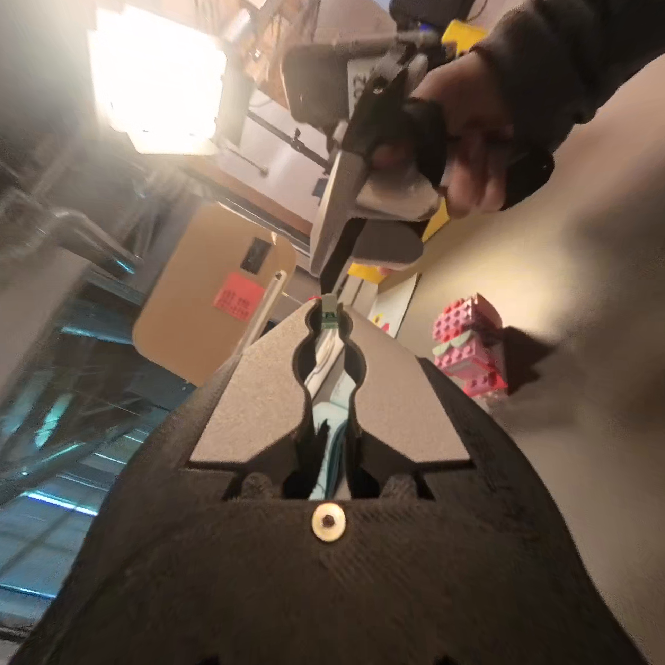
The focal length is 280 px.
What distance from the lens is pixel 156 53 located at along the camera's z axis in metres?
0.595

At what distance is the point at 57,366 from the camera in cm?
336.0

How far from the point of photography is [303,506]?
5.2 cm

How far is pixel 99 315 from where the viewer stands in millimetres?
3635

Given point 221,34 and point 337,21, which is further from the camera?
point 337,21

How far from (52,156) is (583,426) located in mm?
3589

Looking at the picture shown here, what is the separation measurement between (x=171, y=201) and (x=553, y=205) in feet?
15.095

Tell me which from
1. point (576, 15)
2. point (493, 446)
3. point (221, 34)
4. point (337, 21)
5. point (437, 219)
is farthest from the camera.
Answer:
point (337, 21)

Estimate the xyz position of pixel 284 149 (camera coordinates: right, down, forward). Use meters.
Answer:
(-0.865, -3.273, 4.997)

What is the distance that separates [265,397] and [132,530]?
38 mm

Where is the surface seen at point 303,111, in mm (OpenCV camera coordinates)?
(-23, -173, 219)

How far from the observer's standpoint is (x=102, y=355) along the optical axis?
4.135 metres

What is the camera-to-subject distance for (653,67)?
18.3cm

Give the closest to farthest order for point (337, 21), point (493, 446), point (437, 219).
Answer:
point (493, 446)
point (437, 219)
point (337, 21)

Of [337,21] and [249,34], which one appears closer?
[249,34]

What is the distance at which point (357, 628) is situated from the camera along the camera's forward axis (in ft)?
0.128

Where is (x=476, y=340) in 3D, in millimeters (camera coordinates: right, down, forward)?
(83, 5, 162)

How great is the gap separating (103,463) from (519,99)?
6824 mm

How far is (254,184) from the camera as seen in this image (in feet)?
15.924

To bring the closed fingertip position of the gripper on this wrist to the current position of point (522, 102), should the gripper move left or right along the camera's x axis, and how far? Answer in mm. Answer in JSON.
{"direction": "right", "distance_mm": 107}

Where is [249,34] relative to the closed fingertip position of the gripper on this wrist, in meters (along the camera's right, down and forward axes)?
(-1.000, -3.593, 3.225)

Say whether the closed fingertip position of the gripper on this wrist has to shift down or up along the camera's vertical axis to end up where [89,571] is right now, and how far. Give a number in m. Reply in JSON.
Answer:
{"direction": "down", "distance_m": 0.056}

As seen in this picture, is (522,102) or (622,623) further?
(522,102)

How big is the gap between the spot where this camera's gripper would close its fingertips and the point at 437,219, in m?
0.283

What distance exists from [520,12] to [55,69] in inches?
142.85

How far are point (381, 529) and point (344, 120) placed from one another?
0.267 meters

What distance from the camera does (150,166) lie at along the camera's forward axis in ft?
9.696
